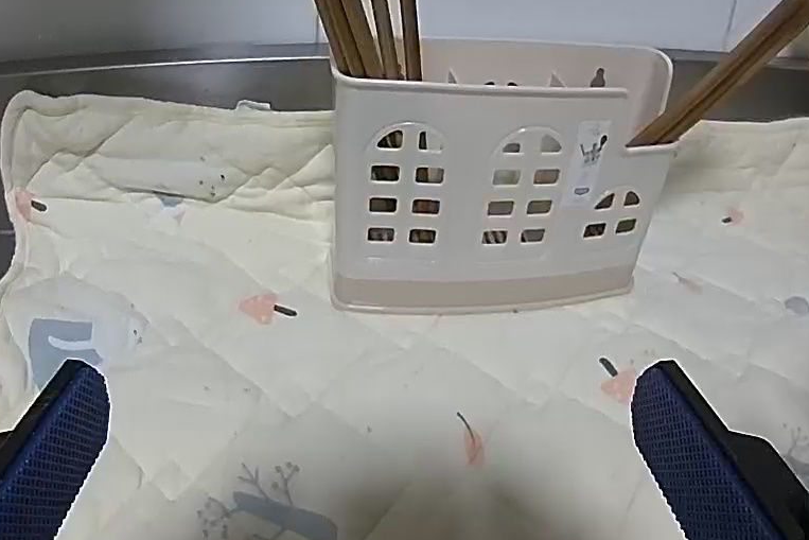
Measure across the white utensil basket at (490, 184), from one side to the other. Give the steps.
True span: about 15.3 cm
Opposite edges: (501, 308), (505, 41)
Apparent span = sqrt((505 - 501)^2 + (308 - 41)^2) = 267 px
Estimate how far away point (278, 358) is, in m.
0.333
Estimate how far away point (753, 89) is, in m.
0.468
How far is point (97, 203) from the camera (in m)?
0.396
